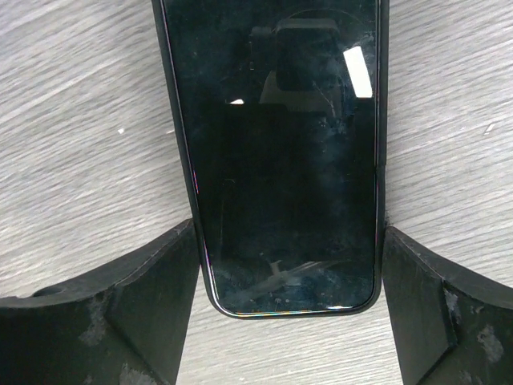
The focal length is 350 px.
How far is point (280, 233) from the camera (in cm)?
13.8
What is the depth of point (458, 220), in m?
0.149
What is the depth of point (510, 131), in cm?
13.3
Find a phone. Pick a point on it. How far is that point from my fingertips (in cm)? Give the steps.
Where the fingertips would meet: at (290, 233), depth ≈ 14.9 cm
Phone: at (275, 64), depth ≈ 11.6 cm
Ahead = object depth - fingertip depth = 11.6 - 14.9 = -3.3 cm
Right of the fingertips ≈ -0.4 cm
Down from the fingertips ≈ -6.0 cm
Straight-line distance = √(ahead² + right² + down²) = √((-3.3)² + (-0.4)² + (-6.0)²) = 6.9 cm
